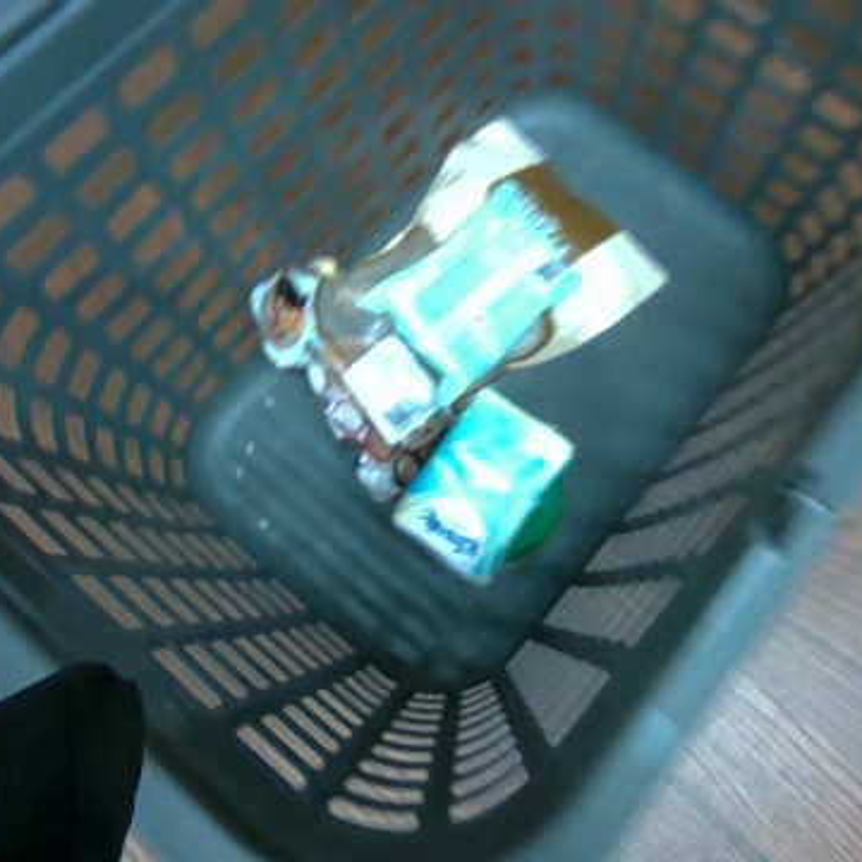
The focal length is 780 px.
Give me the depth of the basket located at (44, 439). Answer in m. Close to 0.323 meters.
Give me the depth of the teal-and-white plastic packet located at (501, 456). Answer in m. Close to 0.349 meters.
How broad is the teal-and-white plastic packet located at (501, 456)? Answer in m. It's about 0.050 meters across.
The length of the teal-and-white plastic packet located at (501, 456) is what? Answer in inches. It's 3.0 inches long.
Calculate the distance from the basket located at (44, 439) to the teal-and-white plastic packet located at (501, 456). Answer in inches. About 7.6 inches, straight-line.
